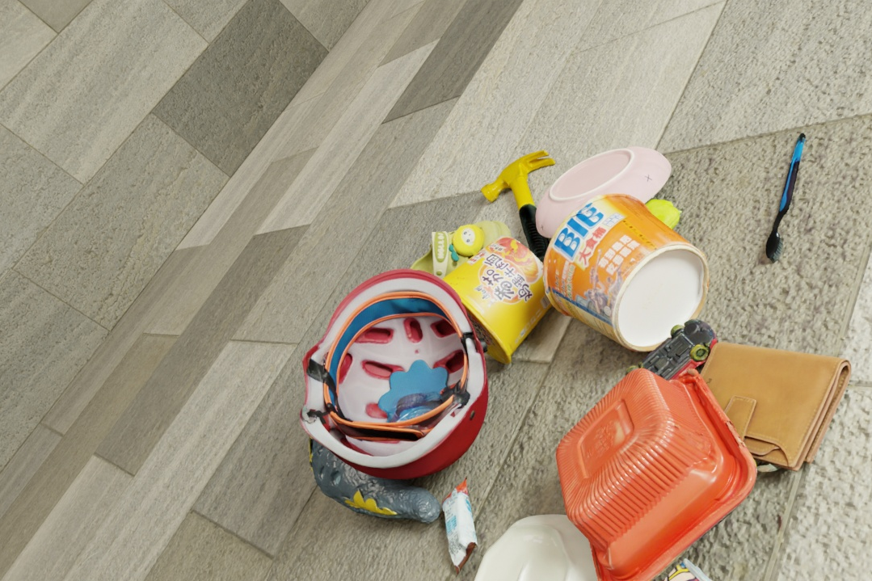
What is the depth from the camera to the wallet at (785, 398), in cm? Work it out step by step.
Edges: (700, 372), (844, 392)
Actual size across the view ≈ 12.6 cm
Size in the image = sqrt((844 - 700)^2 + (392 - 372)^2) = 145 px
Focal length ≈ 740 px
Depth = focal length * actual size / size in the image = 740 * 12.6 / 145 = 64.3 cm
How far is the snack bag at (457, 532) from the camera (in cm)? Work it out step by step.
Edges: (466, 479), (457, 573)
Actual size across the view ≈ 10.0 cm
Size in the image = sqrt((466 - 457)^2 + (573 - 479)^2) = 94 px
Depth = focal length * actual size / size in the image = 740 * 10.0 / 94 = 78.7 cm
